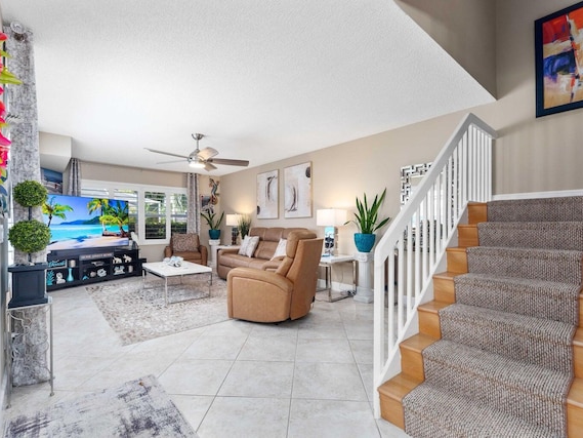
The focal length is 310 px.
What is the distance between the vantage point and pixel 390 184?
4218 mm

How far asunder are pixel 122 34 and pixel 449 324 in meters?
2.88

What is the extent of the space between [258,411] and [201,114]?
10.1 ft

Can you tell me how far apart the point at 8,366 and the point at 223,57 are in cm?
257

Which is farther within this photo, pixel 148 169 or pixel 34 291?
pixel 148 169

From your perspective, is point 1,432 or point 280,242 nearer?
point 1,432

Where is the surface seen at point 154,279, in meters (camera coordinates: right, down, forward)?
(-2.56, 1.13, 5.71)

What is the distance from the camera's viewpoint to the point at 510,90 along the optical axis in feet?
10.3

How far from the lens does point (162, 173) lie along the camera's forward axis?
708 cm

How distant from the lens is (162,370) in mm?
2292

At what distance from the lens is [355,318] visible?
348 cm

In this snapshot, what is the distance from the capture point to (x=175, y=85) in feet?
9.34

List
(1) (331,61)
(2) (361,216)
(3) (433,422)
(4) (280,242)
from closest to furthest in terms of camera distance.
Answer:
(3) (433,422), (1) (331,61), (2) (361,216), (4) (280,242)

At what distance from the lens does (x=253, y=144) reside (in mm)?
4849

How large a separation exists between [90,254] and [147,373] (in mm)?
4045

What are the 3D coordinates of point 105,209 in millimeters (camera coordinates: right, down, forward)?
(-3515, -173, 5764)

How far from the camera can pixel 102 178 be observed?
6305 millimetres

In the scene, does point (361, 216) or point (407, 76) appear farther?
point (361, 216)

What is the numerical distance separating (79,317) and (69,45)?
9.49 feet

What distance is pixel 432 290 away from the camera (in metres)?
2.20

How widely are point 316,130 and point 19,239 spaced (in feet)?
11.1

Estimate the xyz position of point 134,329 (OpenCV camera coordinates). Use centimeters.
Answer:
(-160, 113, 313)

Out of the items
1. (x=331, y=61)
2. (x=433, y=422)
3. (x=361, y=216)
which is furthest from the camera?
(x=361, y=216)
